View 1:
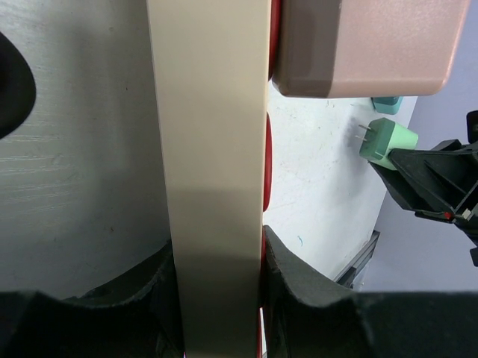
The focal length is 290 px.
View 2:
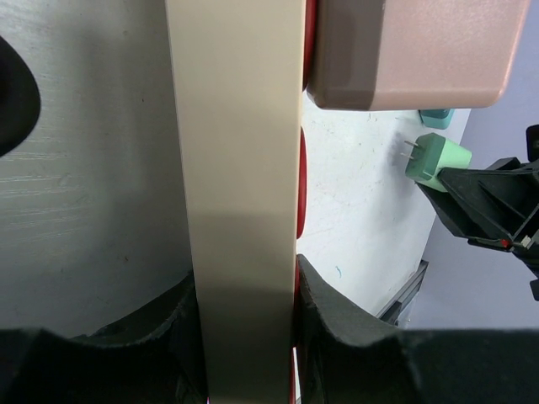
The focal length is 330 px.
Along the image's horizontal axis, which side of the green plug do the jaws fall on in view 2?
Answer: Left
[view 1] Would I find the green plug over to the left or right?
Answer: Right
